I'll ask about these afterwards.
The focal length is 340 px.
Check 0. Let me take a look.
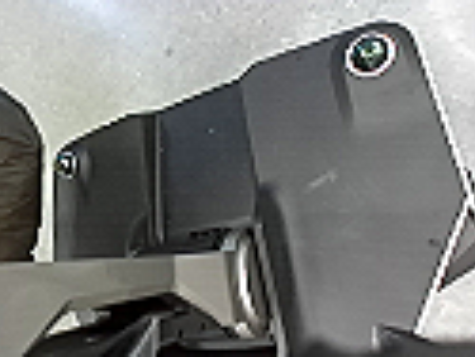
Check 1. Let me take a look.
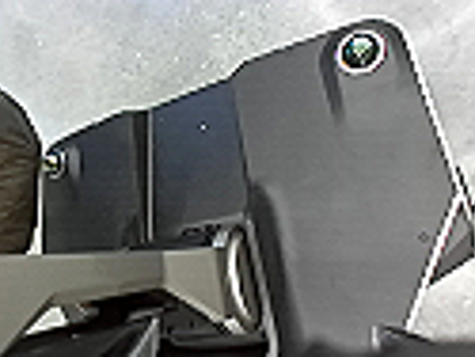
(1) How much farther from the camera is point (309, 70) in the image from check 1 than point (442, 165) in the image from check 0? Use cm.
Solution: 6.2
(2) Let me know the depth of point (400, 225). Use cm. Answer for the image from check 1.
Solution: 38.2
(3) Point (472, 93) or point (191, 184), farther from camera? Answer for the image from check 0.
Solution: point (472, 93)
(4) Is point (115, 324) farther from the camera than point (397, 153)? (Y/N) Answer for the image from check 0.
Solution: N
